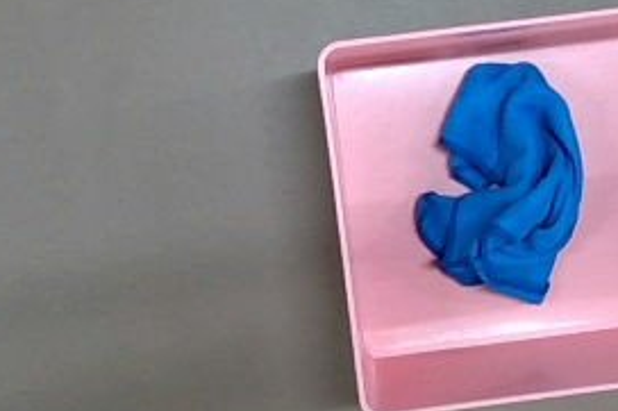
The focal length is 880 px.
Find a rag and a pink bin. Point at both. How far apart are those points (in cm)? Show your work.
Rag: pixel (503, 180), depth ≈ 61.5 cm
Pink bin: pixel (598, 378), depth ≈ 57.8 cm
Offset across the image ≈ 14.2 cm
Depth offset = 61.5 - 57.8 = 3.7 cm
Straight-line distance = √(offset across the image² + depth offset²) = √(14.2² + 3.7²) = 14.7 cm
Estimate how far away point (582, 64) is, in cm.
63.2
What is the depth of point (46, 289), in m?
0.647
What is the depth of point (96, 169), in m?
0.636
